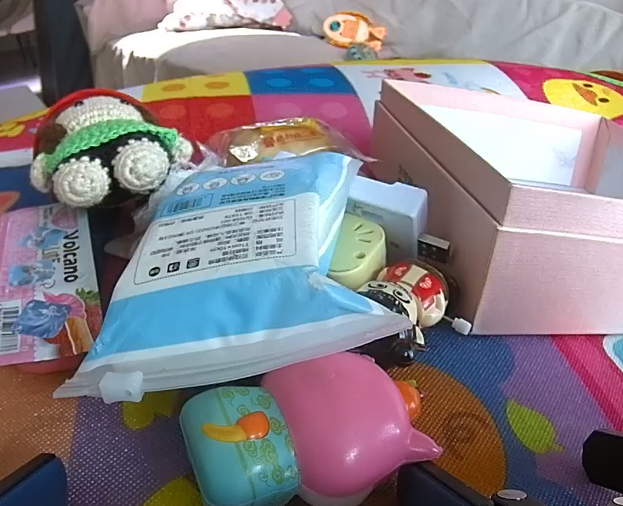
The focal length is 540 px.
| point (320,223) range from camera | 168 mm |
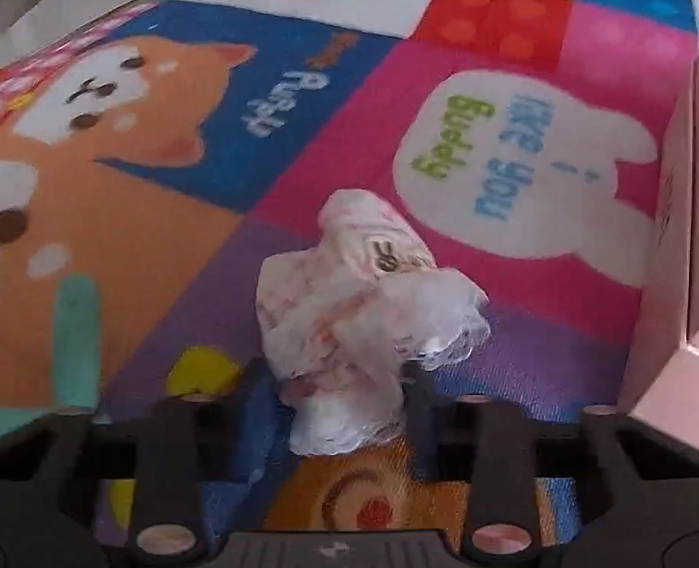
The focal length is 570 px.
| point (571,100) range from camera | 299 mm |
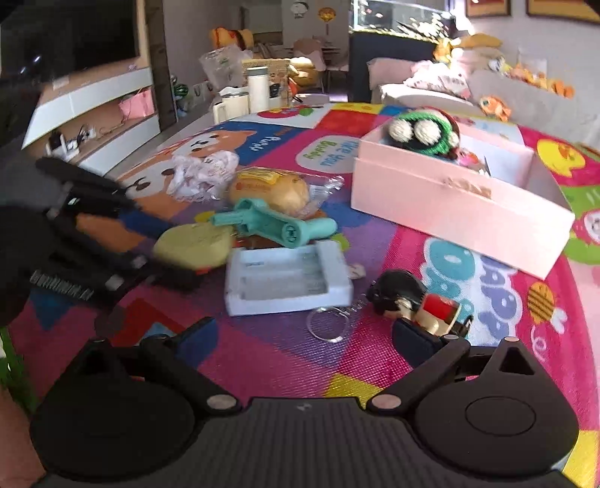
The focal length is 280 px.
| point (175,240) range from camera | 181 mm |
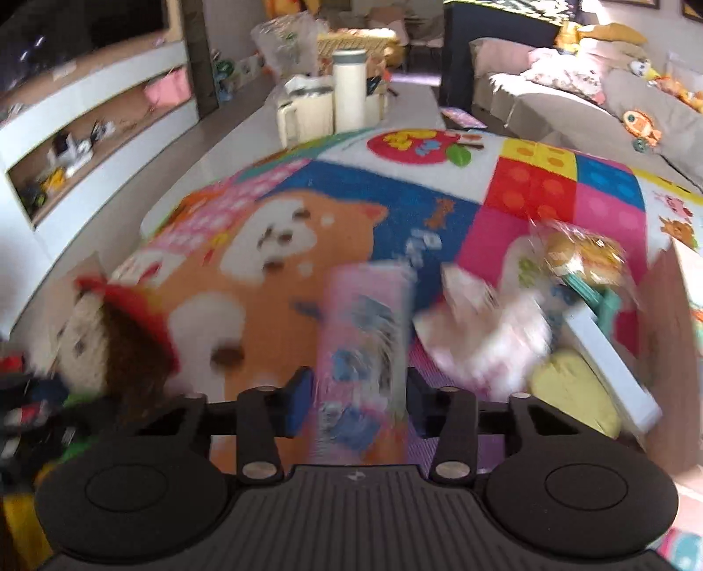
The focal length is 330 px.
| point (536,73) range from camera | 1259 mm |
